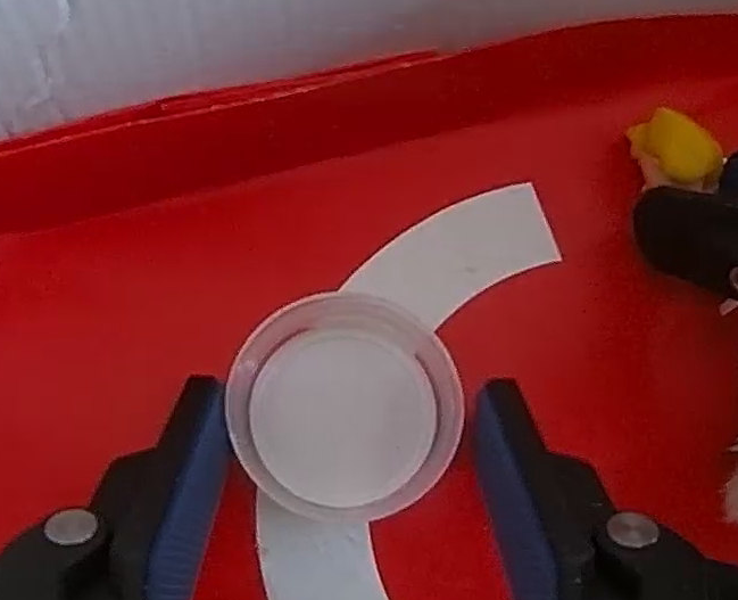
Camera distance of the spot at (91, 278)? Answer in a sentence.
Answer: The spot at (91, 278) sits 13.4 cm from the camera.
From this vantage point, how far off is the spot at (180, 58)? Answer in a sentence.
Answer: The spot at (180, 58) sits 11.3 cm from the camera.
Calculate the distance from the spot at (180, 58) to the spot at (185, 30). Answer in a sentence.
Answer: The actual distance between the spot at (180, 58) and the spot at (185, 30) is close to 0.6 cm.
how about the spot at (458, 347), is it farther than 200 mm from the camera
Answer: no
